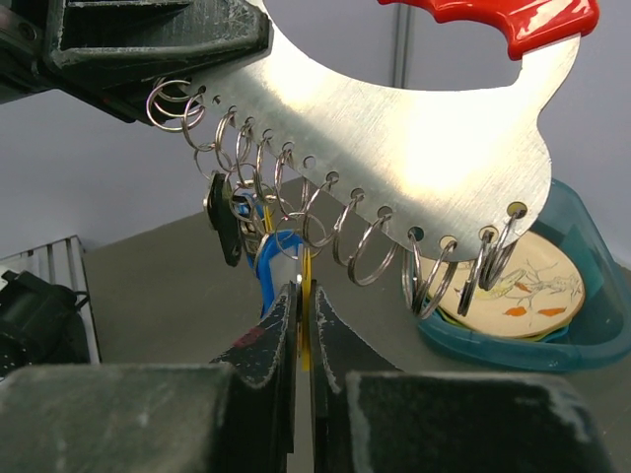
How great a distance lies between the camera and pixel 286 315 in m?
0.109

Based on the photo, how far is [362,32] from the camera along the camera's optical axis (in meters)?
0.772

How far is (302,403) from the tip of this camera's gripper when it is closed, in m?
0.053

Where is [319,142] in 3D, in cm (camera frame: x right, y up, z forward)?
(0.1, 3.1, 12.4)

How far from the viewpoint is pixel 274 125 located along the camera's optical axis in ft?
0.434

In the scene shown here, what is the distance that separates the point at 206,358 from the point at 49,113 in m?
0.441

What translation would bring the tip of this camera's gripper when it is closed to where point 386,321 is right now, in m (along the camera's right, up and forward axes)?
(0.099, -0.090, 0.368)

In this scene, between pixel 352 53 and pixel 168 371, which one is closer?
pixel 168 371

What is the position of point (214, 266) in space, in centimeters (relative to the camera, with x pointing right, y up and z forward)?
(-16.2, -4.3, 61.9)

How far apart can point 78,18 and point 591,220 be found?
612mm

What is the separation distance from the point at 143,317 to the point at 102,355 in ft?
0.229

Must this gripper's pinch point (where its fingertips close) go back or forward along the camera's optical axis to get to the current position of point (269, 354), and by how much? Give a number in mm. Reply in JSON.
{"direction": "back", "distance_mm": 66}

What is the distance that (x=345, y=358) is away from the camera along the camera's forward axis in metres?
0.080

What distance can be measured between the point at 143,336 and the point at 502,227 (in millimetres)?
522

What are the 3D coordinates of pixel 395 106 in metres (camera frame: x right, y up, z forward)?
(0.024, 0.039, 0.114)

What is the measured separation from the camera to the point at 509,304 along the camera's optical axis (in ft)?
1.586

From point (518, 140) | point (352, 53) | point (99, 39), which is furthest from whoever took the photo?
point (352, 53)

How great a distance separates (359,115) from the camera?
119 millimetres

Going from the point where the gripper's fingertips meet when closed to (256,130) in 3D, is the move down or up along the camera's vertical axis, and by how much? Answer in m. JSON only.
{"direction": "up", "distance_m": 0.058}

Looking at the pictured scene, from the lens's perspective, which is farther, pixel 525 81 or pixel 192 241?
pixel 192 241

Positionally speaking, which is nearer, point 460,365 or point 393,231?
point 393,231

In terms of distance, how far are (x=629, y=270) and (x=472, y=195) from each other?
636 millimetres

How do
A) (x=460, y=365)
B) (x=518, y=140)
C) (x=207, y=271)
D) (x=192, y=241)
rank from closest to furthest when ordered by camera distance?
(x=518, y=140), (x=460, y=365), (x=207, y=271), (x=192, y=241)

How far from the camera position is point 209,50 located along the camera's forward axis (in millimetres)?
138

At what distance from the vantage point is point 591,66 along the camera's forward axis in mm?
547

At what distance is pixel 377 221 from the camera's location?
0.374 feet

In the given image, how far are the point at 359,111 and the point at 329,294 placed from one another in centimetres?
45.8
